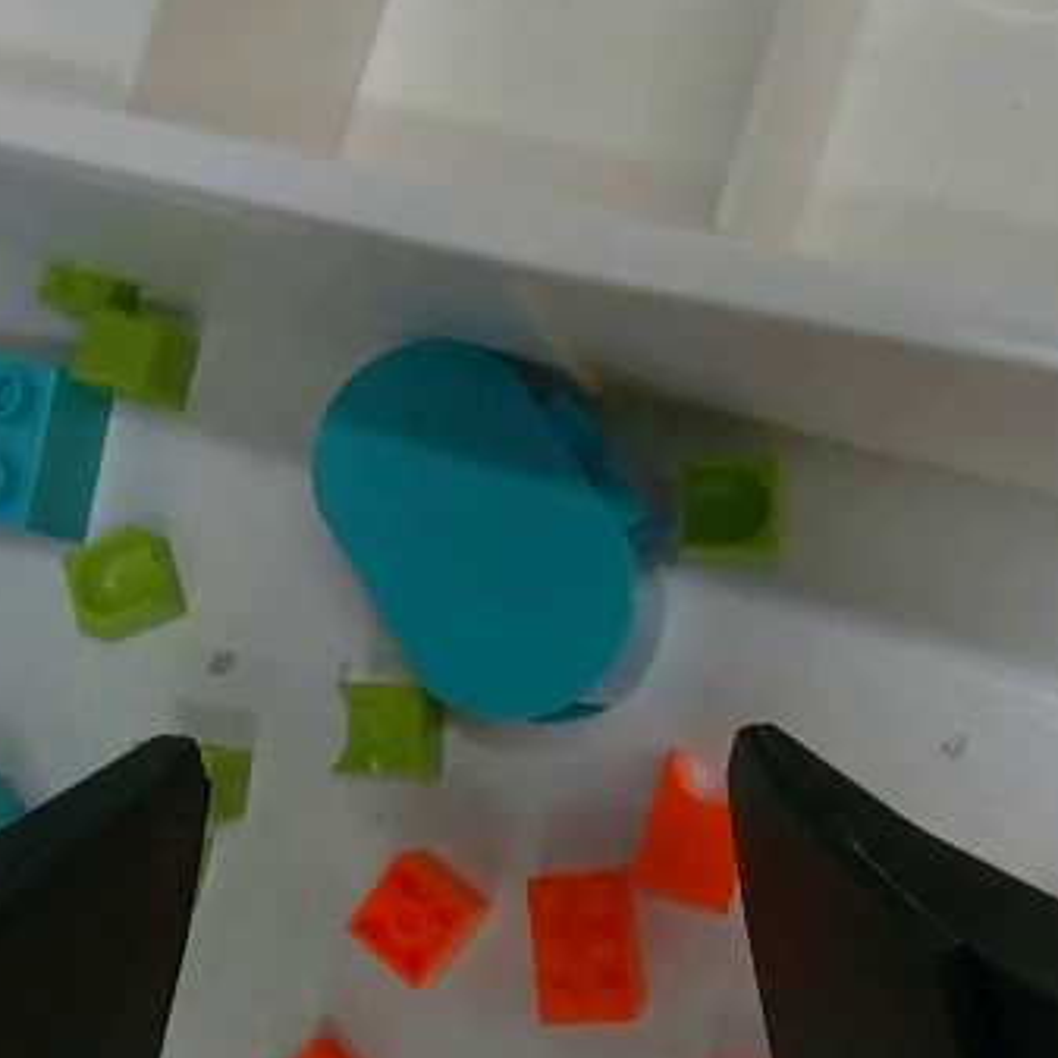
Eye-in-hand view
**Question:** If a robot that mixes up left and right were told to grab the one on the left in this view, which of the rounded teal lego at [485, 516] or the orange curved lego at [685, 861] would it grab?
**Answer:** the orange curved lego

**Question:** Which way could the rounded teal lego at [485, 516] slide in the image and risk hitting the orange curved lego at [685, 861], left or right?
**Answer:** right

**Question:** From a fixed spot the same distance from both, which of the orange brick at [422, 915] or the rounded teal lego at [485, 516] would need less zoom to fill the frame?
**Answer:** the rounded teal lego

